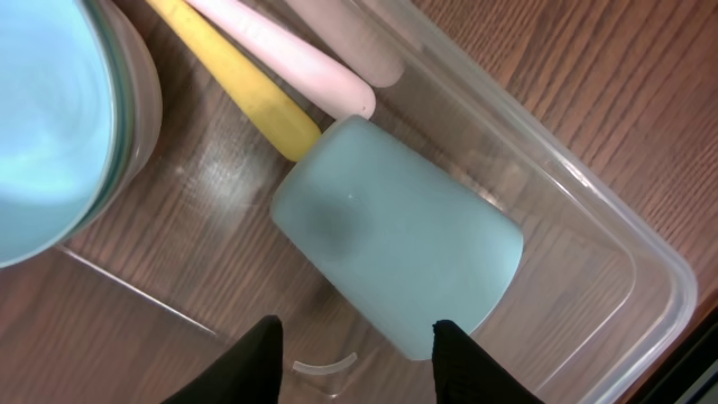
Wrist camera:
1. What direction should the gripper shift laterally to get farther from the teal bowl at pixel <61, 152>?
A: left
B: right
B: right
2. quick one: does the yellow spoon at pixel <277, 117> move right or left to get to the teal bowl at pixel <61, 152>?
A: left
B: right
A: left
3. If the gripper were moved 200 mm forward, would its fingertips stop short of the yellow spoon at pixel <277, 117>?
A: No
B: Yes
A: No
